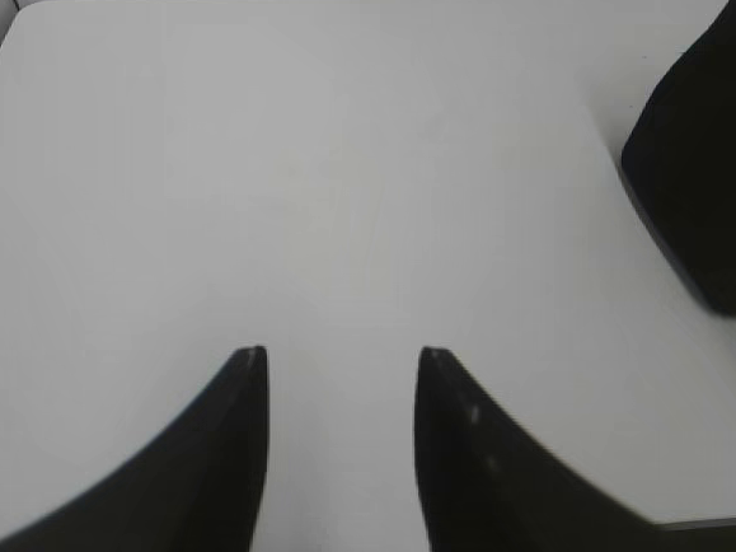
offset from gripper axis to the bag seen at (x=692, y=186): right: 202 mm and down: 31 mm
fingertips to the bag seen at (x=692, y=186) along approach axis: 245 mm
